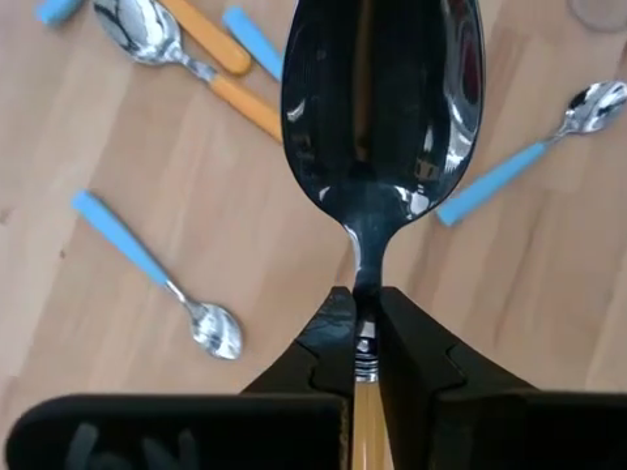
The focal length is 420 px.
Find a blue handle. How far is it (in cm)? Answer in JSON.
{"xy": [239, 24], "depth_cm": 29.7}
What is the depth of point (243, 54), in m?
0.298
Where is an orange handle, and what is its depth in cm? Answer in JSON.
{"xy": [230, 54], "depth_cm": 29.8}
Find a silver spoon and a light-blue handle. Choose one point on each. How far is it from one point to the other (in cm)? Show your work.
Silver spoon: pixel (596, 105), depth ≈ 28.9 cm
Light-blue handle: pixel (477, 193), depth ≈ 29.3 cm
Difference across the image ≈ 10.2 cm
Depth difference = 29.3 - 28.9 = 0.4 cm
Total distance = √(difference across the image² + depth difference²) = √(10.2² + 0.4²) = 10.2 cm
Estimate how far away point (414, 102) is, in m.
0.092
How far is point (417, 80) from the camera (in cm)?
9.1
